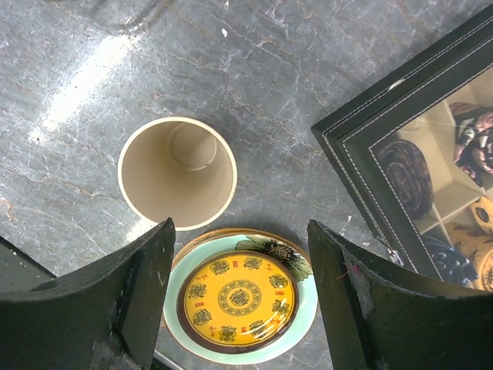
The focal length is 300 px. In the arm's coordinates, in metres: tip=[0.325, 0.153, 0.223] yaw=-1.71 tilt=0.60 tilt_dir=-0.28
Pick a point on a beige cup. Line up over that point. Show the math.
Beige cup: pixel (177, 165)
Spot straight below the gripper: (231, 184)
Error right in the picture ≈ -0.054 m
Error up in the picture ≈ -0.009 m (as if seen from straight overhead; perspective puts the point's pixel above the landing spot)
Picture right, in the arm's axes = (cos(yaw), sin(yaw)) = (cos(-1.71), sin(-1.71)) = (-0.139, -0.990)
Picture up, in the arm's axes = (-sin(yaw), cos(yaw)) = (0.990, -0.139)
Move = error right * picture right + error up * picture up = -0.054 * (-0.139, -0.990) + (-0.009) * (0.990, -0.139) = (-0.001, 0.055) m
New position = tip + move = (0.325, 0.153) + (-0.001, 0.055) = (0.324, 0.208) m
Length of the move = sqrt((-0.001)^2 + 0.055^2) = 0.055 m
Lined up before the move (within 0.02 m)? 0.055 >= 0.02, so no
